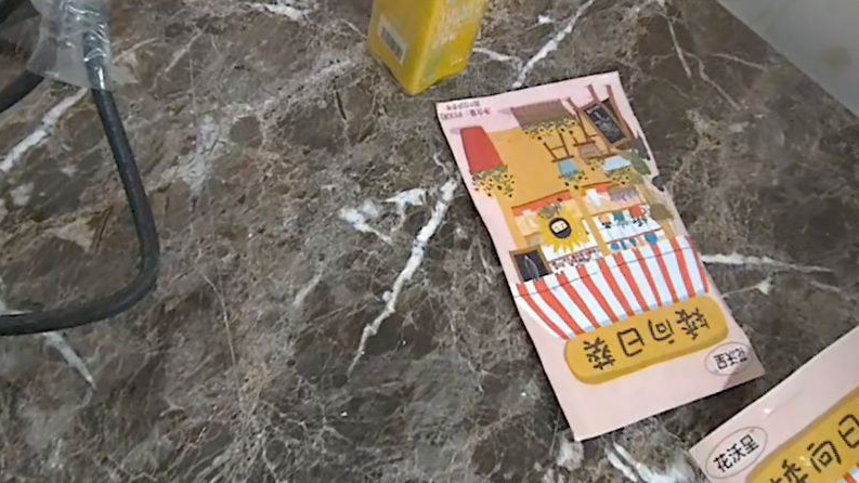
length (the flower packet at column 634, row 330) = 0.170 meters
